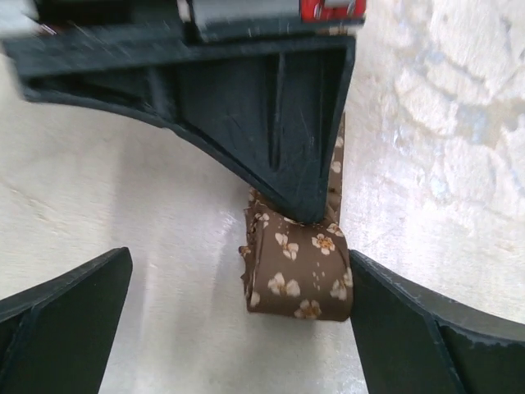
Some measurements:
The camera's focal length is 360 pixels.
**Question:** The fabric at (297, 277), left or right of the fingertips, and how much?
**Answer:** right 0.024 m

